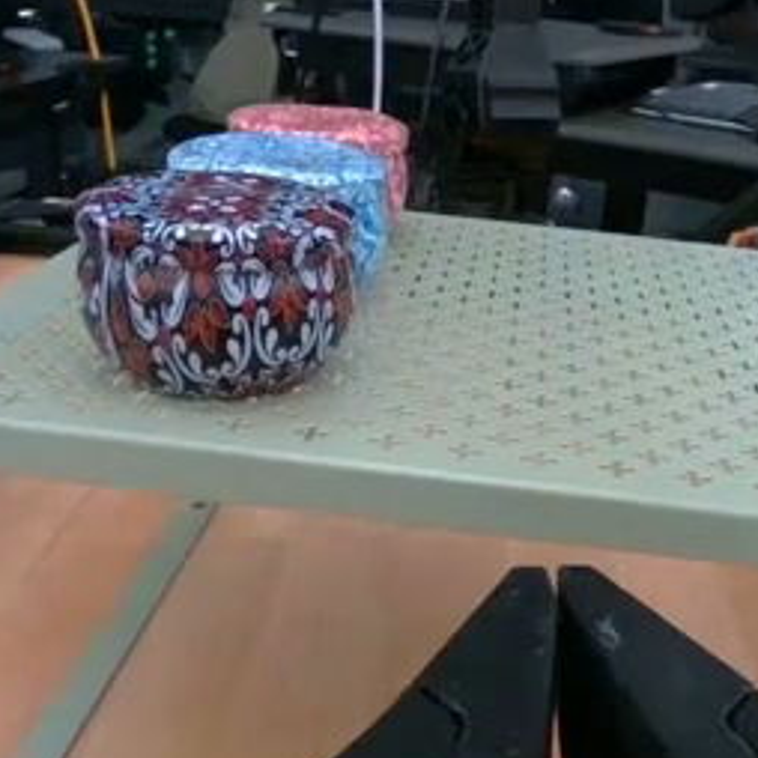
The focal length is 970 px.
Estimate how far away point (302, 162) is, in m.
0.24
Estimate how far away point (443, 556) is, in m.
0.40
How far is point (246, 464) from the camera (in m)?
0.19
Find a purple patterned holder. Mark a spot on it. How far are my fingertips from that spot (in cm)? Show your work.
Where the fingertips would meet: pixel (545, 607), depth ≈ 11.0 cm
Purple patterned holder: pixel (219, 252), depth ≈ 18.2 cm
Forward = object depth − fingertip depth = 18.2 − 11.0 = 7.2 cm
Right of the fingertips ≈ -5.5 cm
Down from the fingertips ≈ -5.4 cm
Total distance = √(forward² + right² + down²) = √(7.2² + (-5.5)² + (-5.4)²) = 10.5 cm
